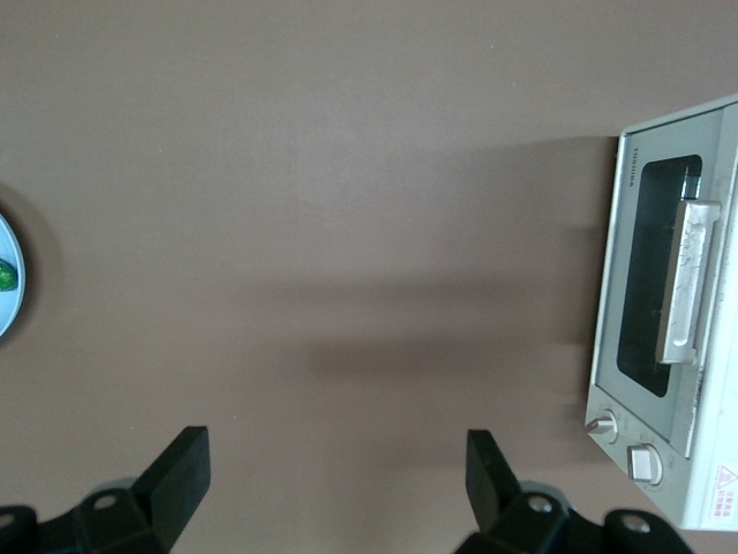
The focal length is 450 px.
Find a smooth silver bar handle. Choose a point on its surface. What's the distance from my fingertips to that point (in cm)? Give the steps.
Where the fingertips would meet: pixel (346, 430), depth ≈ 15.5 cm
Smooth silver bar handle: pixel (695, 214), depth ≈ 34.8 cm
Forward = object depth - fingertip depth = 34.8 - 15.5 = 19.3 cm
Right of the fingertips ≈ 26.4 cm
Down from the fingertips ≈ -10.4 cm
Total distance = √(forward² + right² + down²) = √(19.3² + 26.4² + (-10.4)²) = 34.3 cm
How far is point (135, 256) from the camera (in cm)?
53.5
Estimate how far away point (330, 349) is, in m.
0.558
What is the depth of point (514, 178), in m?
0.530
